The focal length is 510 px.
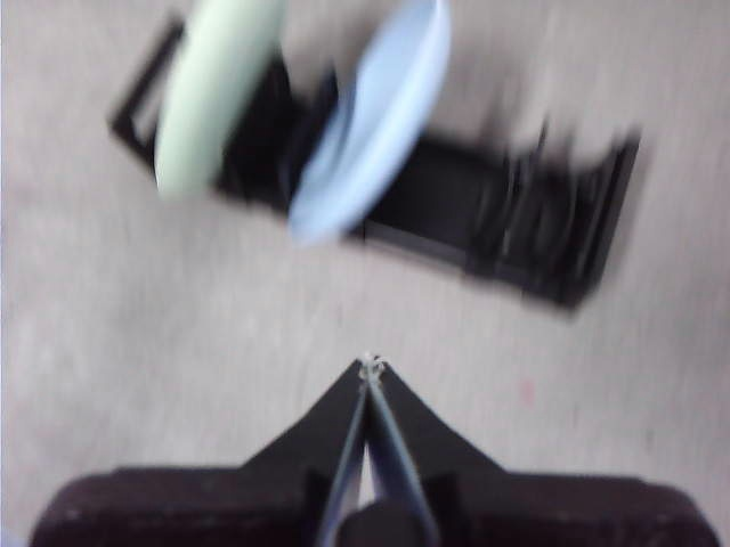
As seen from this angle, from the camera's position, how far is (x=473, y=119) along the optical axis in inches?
18.84

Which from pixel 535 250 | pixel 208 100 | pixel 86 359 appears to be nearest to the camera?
pixel 208 100

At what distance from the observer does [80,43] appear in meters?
0.565

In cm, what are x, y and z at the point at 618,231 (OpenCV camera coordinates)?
(20.2, -3.3, 42.6)

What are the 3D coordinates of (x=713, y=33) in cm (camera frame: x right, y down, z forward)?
(31.5, -22.2, 47.6)

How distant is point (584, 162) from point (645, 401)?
0.670 ft

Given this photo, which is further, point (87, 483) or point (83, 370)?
point (83, 370)

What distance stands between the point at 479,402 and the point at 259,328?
0.190 m

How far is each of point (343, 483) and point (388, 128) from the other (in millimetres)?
235

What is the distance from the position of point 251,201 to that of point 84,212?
0.552ft

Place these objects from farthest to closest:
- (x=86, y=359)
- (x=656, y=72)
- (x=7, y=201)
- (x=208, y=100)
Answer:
(x=7, y=201)
(x=656, y=72)
(x=86, y=359)
(x=208, y=100)

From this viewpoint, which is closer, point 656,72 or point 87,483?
point 87,483

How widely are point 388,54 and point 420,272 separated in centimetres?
17.4

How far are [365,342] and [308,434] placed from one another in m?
0.332

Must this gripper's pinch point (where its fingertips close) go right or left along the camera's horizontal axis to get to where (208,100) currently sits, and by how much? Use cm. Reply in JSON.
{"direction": "left", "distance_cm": 10.3}

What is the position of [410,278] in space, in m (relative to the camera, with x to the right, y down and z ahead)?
(0.030, 0.006, 0.434)

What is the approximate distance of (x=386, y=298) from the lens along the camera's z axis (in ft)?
1.413

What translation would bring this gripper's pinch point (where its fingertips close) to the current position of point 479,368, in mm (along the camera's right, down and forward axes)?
(83, 50, 269)

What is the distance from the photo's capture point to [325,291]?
43.9 cm

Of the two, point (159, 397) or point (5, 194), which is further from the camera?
point (5, 194)

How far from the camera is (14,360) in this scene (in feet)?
1.472

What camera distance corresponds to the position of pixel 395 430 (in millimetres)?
92

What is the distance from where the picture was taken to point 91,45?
56.3 cm

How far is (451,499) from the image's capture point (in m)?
0.061

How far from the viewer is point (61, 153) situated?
0.519 metres

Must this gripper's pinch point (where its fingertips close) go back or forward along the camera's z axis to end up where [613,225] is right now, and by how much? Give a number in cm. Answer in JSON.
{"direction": "forward", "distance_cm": 21.7}

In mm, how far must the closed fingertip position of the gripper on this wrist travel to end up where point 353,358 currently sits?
287
